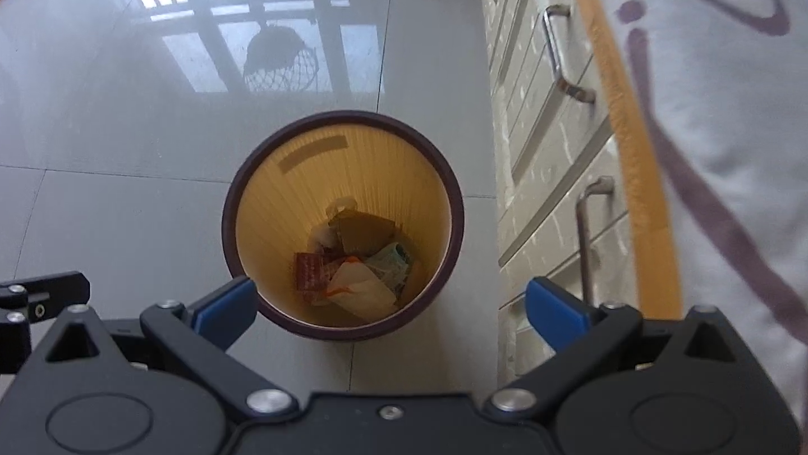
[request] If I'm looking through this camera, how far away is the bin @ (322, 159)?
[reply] The range from the camera to the bin @ (322, 159) is 0.519 meters.
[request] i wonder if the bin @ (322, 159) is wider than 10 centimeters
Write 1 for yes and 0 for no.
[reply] 1
